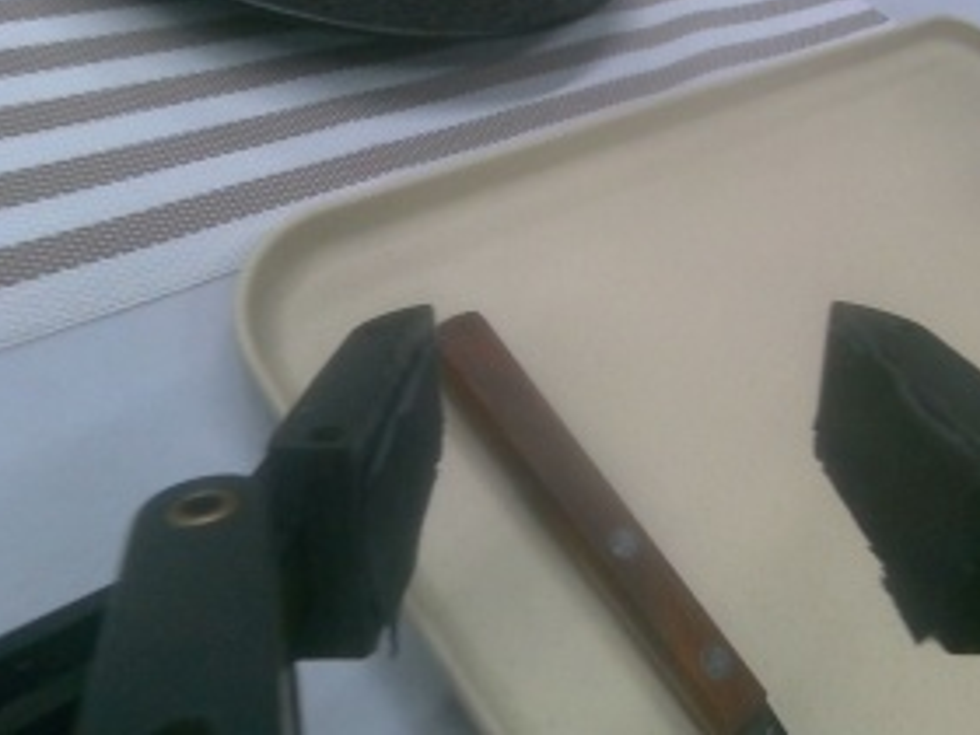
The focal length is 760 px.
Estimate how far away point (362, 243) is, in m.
0.19
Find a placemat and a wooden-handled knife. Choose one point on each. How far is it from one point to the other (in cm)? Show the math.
Placemat: at (78, 124), depth ≈ 19.1 cm
Wooden-handled knife: at (586, 512), depth ≈ 15.4 cm
Difference across the image ≈ 15.5 cm
Depth difference = 19.1 - 15.4 = 3.7 cm
Straight-line distance = sqrt(difference across the image^2 + depth difference^2) = sqrt(15.5^2 + 3.7^2) = 15.9 cm
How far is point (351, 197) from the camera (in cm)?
18.4
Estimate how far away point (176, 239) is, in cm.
17.8
